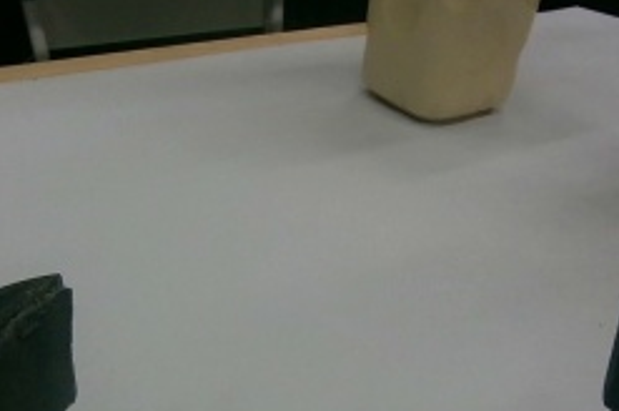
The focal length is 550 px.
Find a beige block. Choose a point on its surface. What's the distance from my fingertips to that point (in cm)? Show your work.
Where the fingertips would meet: at (334, 314), depth ~ 11.4 cm
Beige block: at (449, 21), depth ~ 30.6 cm
Ahead = object depth - fingertip depth = 30.6 - 11.4 = 19.2 cm
Right of the fingertips ~ 8.2 cm
Down from the fingertips ~ -15.3 cm
Distance = sqrt(ahead**2 + right**2 + down**2) = sqrt(19.2**2 + 8.2**2 + (-15.3)**2) = 25.9 cm
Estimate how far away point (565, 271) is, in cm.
23.7
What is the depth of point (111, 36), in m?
1.646
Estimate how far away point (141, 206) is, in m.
0.260
